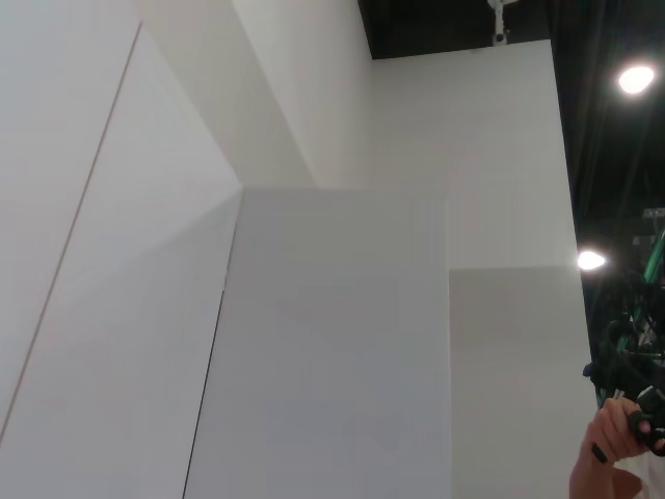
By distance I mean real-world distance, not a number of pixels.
Straight-line distance, point (x=487, y=97) to point (x=587, y=209): 2.3 m.
Looking at point (x=530, y=100) and point (x=445, y=333), what sits nearer the lens is point (x=445, y=333).
Subtracting the depth of point (x=476, y=239) from that of point (x=537, y=60) gives 0.4 m.
